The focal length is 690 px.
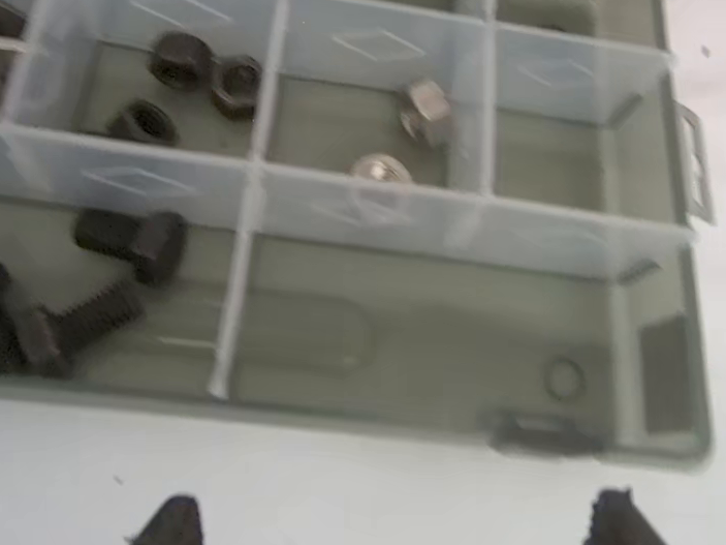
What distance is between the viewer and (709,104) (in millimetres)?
309

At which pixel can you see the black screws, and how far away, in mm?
(43,339), 223 mm

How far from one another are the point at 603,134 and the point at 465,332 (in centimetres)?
10.5

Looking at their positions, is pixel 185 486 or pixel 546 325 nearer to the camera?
pixel 185 486

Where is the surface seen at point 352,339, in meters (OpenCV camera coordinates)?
(-0.003, 0.020, 0.258)

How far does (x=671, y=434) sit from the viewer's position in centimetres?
23.3

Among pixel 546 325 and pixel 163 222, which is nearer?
pixel 163 222

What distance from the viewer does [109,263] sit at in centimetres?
25.3

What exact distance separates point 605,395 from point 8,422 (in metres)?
0.204

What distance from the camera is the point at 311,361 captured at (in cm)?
25.4

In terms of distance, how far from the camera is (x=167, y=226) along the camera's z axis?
9.31 inches

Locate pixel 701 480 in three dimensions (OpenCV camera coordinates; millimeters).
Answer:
(125, 69, 265)

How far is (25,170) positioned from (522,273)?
178 millimetres

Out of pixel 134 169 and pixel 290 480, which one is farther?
pixel 290 480

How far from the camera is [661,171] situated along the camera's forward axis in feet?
0.816

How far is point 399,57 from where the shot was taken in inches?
10.19

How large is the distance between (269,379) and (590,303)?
125 mm

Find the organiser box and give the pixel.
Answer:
[384, 406]

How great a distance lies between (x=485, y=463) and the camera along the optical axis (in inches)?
10.05
